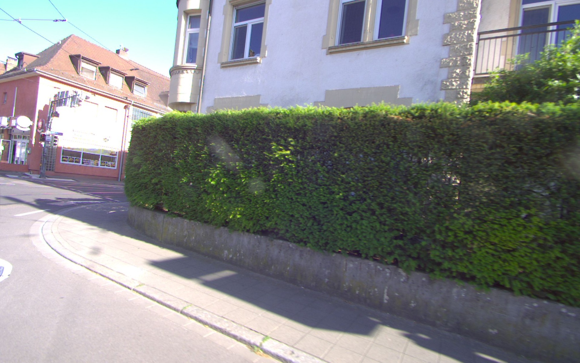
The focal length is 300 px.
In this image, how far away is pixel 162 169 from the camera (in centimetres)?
605

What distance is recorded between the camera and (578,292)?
2.88 metres

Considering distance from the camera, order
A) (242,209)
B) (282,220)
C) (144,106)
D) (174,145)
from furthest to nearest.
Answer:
(144,106) > (174,145) > (242,209) > (282,220)

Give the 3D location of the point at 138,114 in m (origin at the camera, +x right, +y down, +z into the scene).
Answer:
(-15.16, -7.19, 29.64)

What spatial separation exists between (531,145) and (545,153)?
168 millimetres

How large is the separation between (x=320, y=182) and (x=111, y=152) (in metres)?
29.4

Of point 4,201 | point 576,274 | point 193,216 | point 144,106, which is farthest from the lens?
point 144,106

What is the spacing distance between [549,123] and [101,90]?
31.3 m

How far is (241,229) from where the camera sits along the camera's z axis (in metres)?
4.93

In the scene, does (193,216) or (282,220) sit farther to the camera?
(193,216)

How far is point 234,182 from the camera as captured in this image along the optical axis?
16.2 ft

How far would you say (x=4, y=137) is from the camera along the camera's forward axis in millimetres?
25592

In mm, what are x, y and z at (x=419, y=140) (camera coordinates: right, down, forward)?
(1551, -573, 3599)

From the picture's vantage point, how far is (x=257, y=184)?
185 inches

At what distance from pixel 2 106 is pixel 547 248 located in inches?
1476

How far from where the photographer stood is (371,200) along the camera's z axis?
389 centimetres

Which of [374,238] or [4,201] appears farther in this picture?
[4,201]

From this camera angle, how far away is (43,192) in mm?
12959

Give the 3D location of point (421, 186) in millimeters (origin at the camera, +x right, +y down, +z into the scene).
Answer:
(1567, -40, 3597)

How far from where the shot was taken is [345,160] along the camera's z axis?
402 centimetres

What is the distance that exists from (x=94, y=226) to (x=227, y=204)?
167 inches

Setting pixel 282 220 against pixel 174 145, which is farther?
pixel 174 145

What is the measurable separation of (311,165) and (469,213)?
2042mm
